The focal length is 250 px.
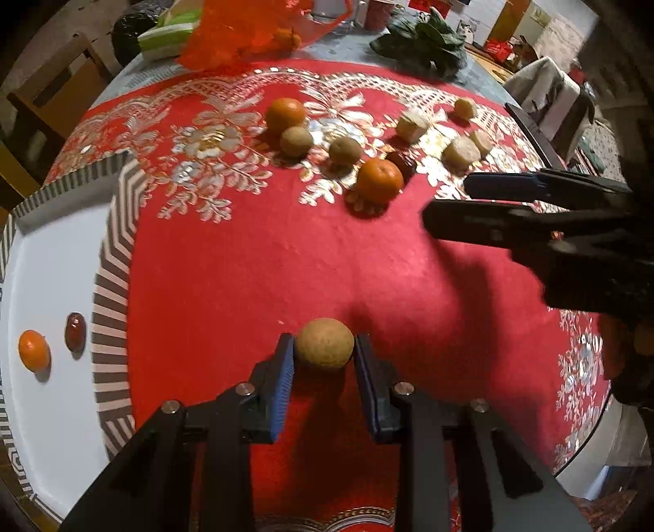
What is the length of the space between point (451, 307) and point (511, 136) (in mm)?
313

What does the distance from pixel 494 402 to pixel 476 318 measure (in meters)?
0.067

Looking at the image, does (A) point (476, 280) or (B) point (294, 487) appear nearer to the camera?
(B) point (294, 487)

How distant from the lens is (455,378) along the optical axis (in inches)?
5.53

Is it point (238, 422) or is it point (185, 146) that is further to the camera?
point (185, 146)

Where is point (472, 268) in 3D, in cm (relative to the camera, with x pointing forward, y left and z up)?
(16.7, -11.2, 0.5)

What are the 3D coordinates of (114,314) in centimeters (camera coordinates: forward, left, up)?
(11.2, 12.7, -2.3)

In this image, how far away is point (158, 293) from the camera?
13.6cm

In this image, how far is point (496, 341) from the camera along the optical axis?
15.1 cm

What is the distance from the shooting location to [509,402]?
0.450 ft

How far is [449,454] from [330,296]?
0.445ft

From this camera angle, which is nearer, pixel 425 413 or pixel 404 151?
pixel 425 413

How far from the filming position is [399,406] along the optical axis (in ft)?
0.235

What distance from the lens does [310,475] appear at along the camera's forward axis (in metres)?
0.113

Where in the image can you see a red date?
(76, 332)

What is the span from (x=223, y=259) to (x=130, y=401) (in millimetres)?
115

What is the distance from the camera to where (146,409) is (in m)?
0.111

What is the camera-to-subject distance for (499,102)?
0.973 ft

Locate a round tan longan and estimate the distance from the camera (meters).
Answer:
(324, 345), 0.104 meters
